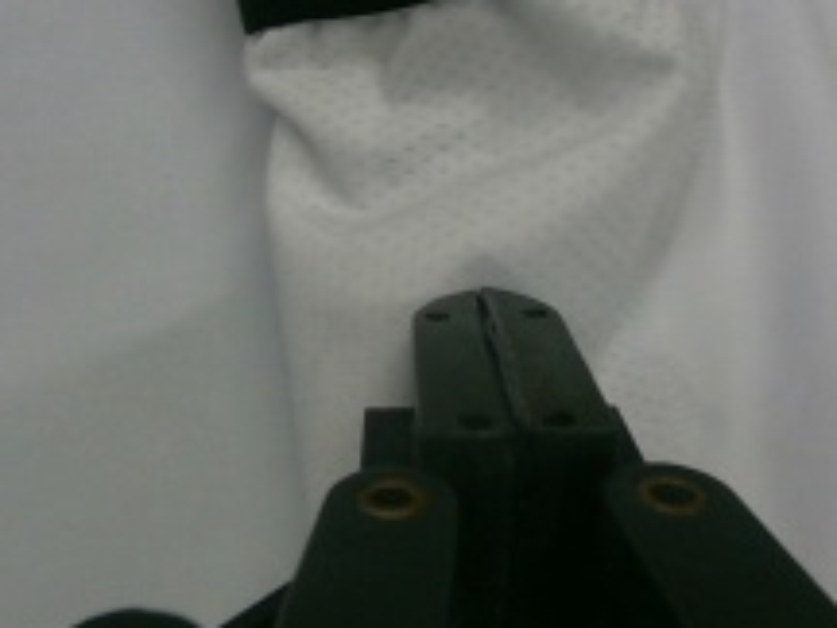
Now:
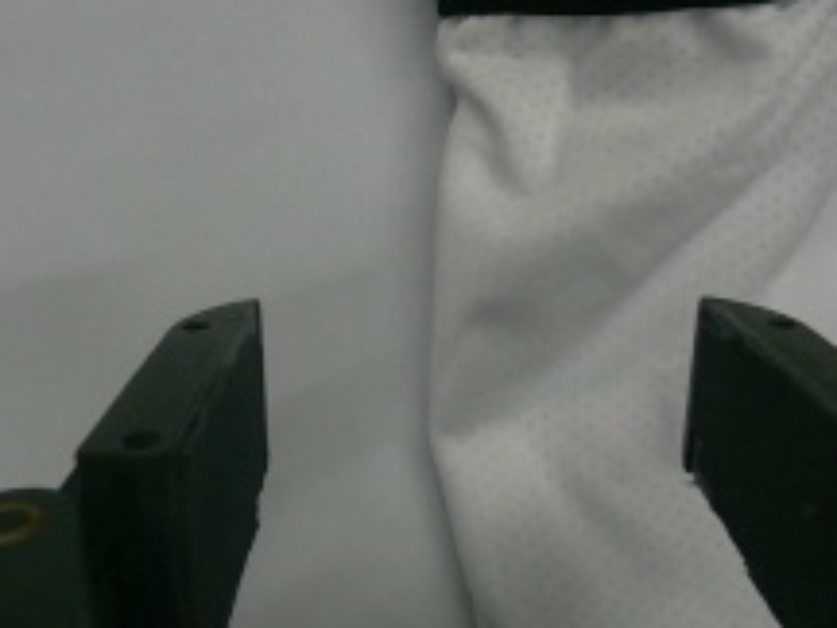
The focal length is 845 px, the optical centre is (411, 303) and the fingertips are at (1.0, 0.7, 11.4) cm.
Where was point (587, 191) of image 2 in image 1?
[423, 195]
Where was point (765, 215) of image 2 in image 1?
[626, 199]
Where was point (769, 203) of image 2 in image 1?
[628, 187]
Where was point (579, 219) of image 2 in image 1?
[420, 226]
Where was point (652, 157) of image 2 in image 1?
[486, 148]
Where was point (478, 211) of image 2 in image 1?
[313, 232]
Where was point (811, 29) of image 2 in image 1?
out of view
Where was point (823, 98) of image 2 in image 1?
[666, 67]
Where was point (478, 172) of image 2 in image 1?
[305, 191]
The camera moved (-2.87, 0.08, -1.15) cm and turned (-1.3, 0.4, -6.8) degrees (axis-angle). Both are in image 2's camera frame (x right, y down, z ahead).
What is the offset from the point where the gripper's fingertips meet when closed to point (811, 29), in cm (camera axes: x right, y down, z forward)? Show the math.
Match in image 1: out of view, so can't triangulate
Depth: about 12.4 cm
Right of the camera = (x - centre x) * depth / focal length = (811 - 411) * 12.4 / 845 = 5.9 cm
Down from the camera = (y - centre y) * depth / focal length = (29 - 303) * 12.4 / 845 = -4.0 cm
Offset = (right, down, depth) - fingertips = (5.9, -4.0, 12.4) - (1.0, 0.7, 11.4) = (4.9, -4.7, 1.0) cm
Would the fingertips close on that exact spot? no
